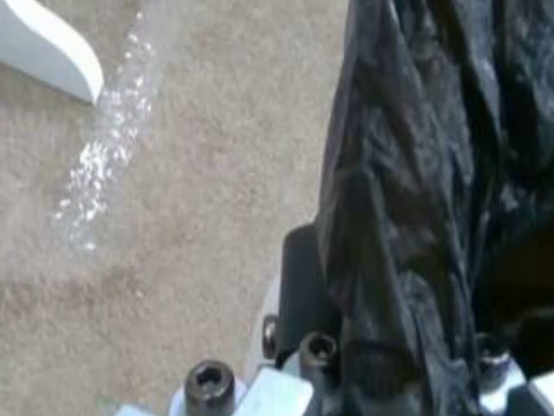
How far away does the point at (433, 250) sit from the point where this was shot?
About 9.6 cm
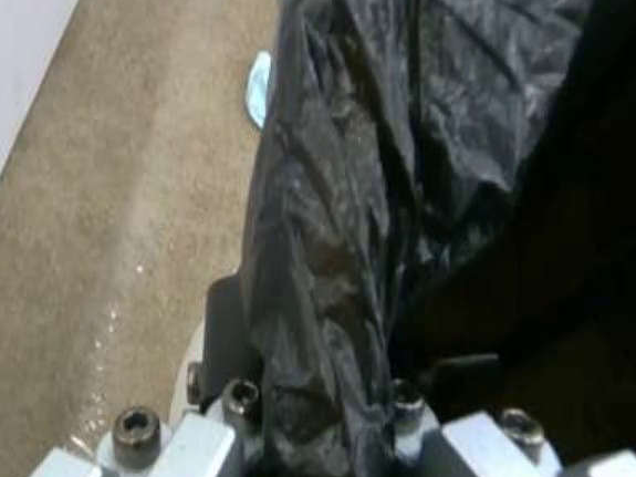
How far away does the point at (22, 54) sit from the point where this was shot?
About 56.9 cm
